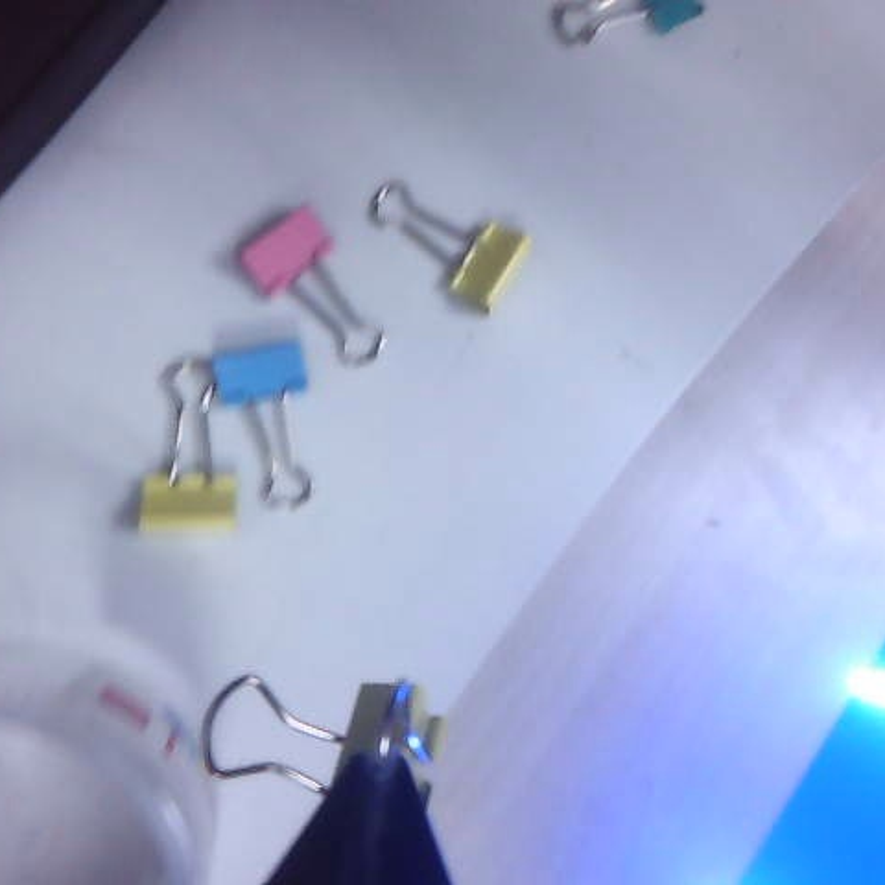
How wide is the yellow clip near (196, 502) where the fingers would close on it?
1.7 centimetres
